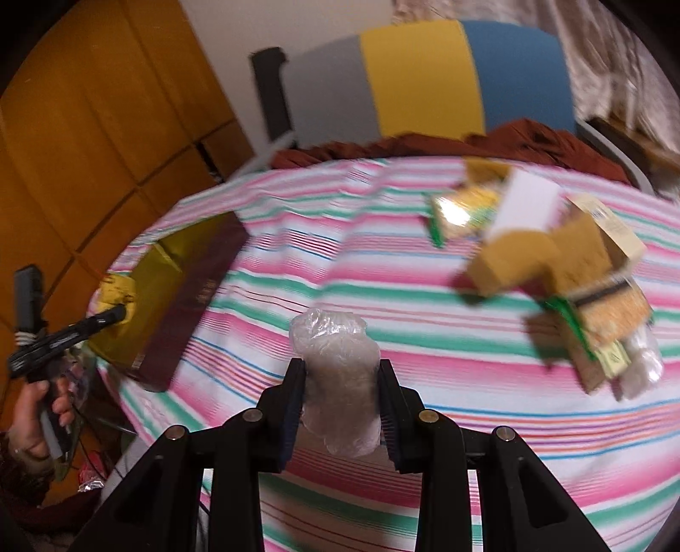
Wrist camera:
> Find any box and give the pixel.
(200, 293)
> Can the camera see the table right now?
yes
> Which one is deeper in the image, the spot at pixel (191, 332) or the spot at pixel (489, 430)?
the spot at pixel (191, 332)
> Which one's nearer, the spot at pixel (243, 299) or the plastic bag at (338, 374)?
the plastic bag at (338, 374)
